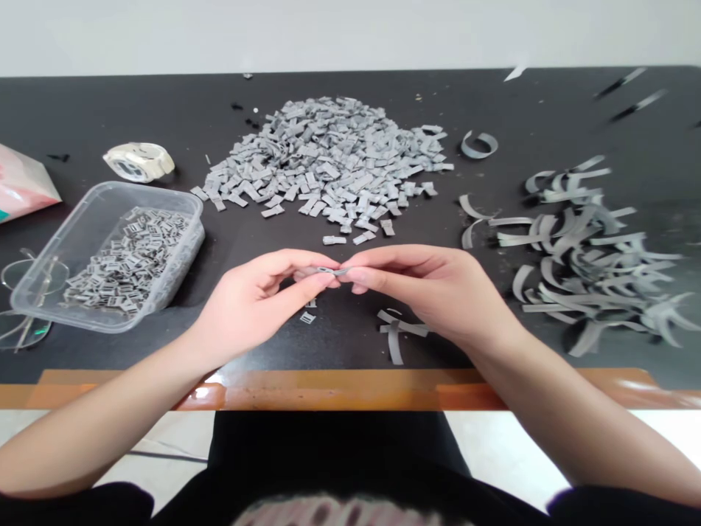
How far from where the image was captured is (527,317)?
0.938ft

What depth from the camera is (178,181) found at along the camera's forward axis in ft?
0.882

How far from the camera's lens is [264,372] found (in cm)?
21.2

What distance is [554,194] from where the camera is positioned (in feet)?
1.091

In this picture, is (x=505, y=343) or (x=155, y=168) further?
(x=155, y=168)

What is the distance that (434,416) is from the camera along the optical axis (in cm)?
36.3

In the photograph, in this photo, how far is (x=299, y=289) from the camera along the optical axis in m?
0.150

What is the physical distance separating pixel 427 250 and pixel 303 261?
8.3cm

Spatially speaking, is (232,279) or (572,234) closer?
(232,279)

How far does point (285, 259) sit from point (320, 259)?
26 millimetres

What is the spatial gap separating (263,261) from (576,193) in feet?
1.262

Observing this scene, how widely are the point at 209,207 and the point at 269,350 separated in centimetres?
22.8

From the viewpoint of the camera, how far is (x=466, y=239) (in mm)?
295

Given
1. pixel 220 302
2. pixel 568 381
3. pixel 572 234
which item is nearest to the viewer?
pixel 220 302

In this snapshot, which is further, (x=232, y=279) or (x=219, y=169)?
(x=219, y=169)

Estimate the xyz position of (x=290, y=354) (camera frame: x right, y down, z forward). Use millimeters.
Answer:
(-60, 120, 222)

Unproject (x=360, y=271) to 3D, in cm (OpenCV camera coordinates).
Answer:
(0.6, 0.8, 16.6)

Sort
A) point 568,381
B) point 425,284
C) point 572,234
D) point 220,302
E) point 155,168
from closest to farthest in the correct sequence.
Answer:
1. point 220,302
2. point 425,284
3. point 568,381
4. point 155,168
5. point 572,234

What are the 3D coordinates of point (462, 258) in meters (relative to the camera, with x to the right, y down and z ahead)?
(0.069, -0.004, 0.168)

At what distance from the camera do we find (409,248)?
168 mm

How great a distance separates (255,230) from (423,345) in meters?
0.245

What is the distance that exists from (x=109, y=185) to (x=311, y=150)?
0.726 ft

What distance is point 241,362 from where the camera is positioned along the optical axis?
0.688 ft
